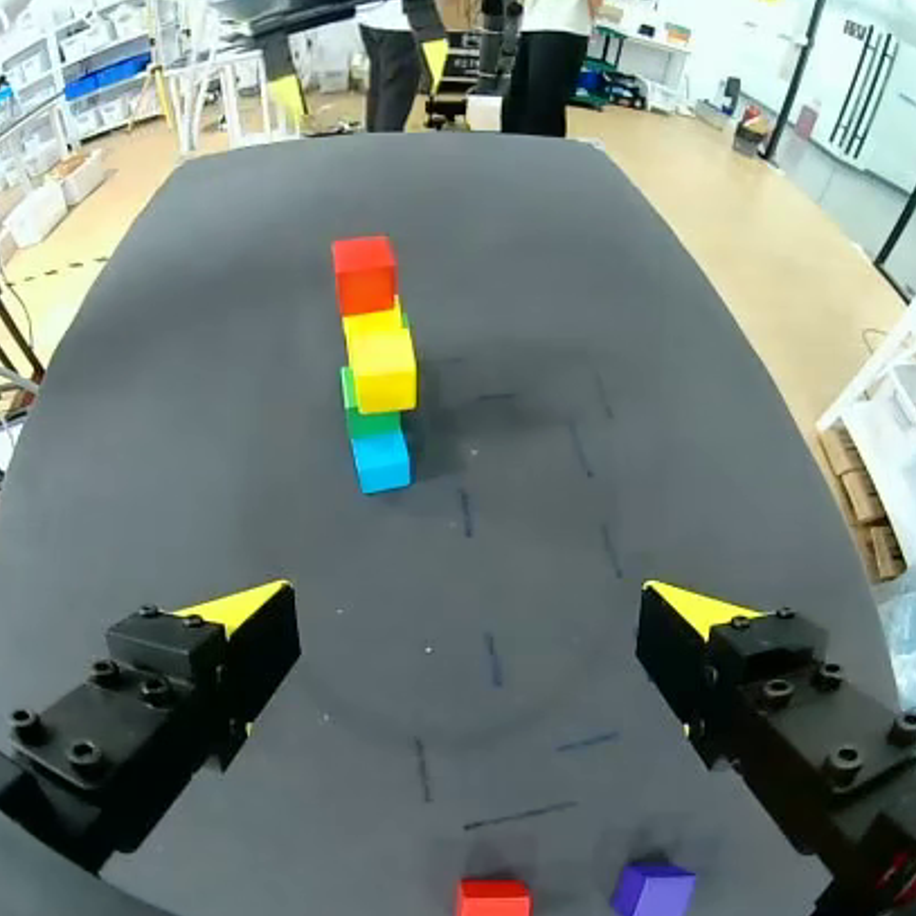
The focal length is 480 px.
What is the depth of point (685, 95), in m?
3.18
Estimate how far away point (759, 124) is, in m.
2.71
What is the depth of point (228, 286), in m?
0.39
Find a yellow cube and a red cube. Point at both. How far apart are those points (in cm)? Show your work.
Yellow cube: pixel (383, 358), depth ≈ 22.8 cm
Red cube: pixel (363, 264), depth ≈ 22.7 cm
Difference in the image plane ≈ 5.1 cm
Depth difference = 22.8 - 22.7 = 0.1 cm
Total distance = sqrt(difference in the image plane^2 + depth difference^2) = sqrt(5.1^2 + 0.1^2) = 5.1 cm
